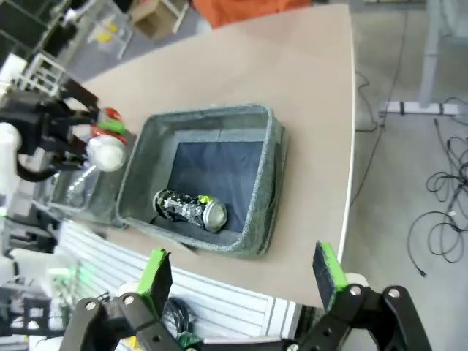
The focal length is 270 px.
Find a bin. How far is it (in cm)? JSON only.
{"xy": [259, 198], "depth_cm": 36.5}
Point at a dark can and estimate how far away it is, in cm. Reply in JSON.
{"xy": [189, 207], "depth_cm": 43.9}
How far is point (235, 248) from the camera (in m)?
0.344
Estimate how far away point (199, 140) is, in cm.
52.7
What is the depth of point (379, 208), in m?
1.125
